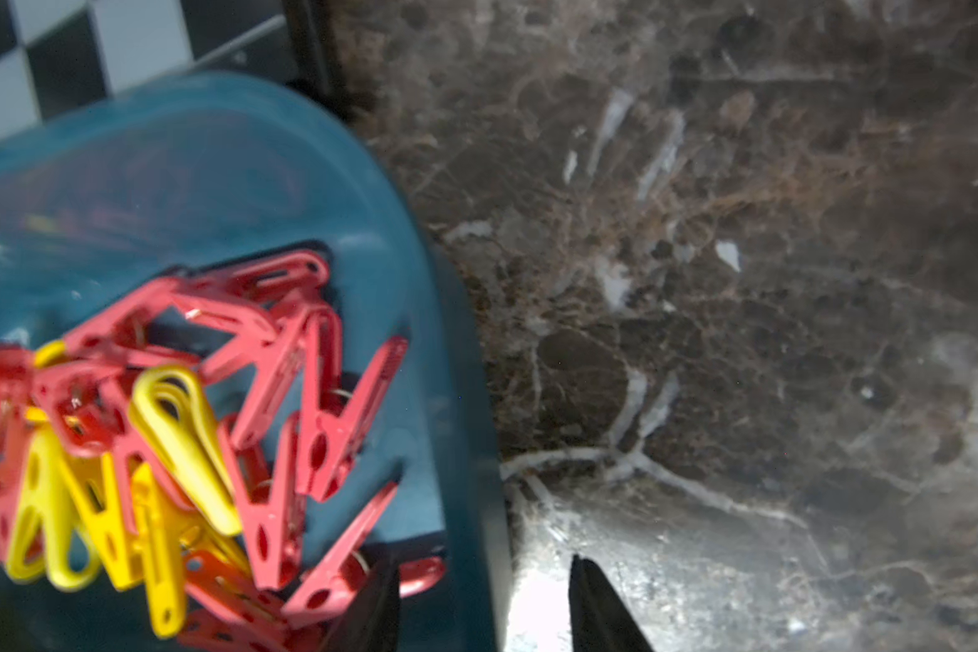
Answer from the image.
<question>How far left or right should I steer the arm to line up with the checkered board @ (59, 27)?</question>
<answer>5.3 inches left</answer>
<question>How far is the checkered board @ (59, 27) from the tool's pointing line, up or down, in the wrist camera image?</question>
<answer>4.3 inches up</answer>
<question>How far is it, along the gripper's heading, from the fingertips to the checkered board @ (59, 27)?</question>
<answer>3.8 inches</answer>
